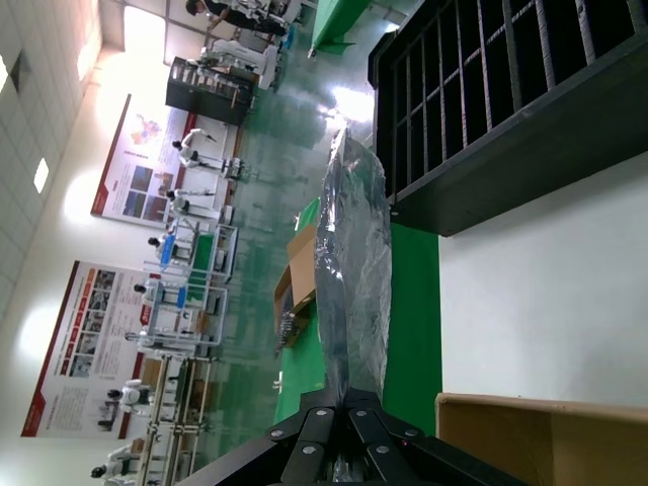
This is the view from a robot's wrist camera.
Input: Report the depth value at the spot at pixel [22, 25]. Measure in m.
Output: Approx. 5.008 metres
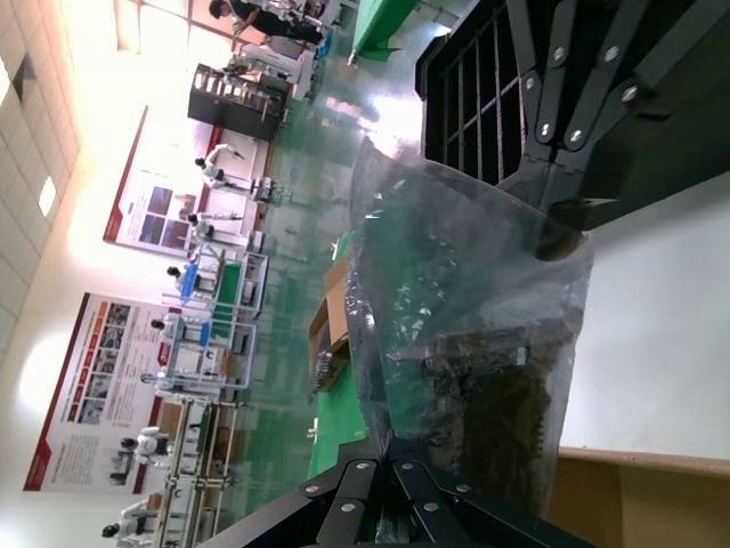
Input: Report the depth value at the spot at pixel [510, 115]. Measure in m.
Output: Approx. 0.543 metres
